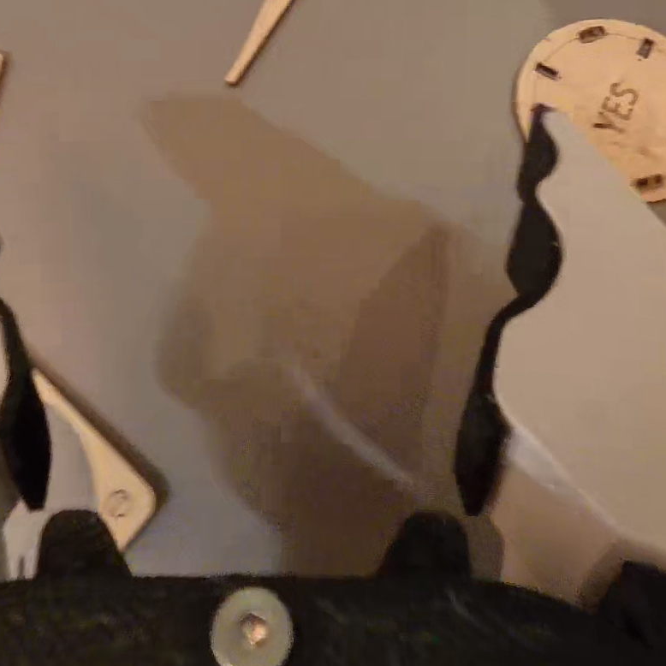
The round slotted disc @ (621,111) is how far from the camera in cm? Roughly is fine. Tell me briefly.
Close to 18 cm.
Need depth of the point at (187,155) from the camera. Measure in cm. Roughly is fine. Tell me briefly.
17 cm, roughly.
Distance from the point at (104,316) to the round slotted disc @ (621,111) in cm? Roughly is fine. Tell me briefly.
Roughly 14 cm in a straight line.
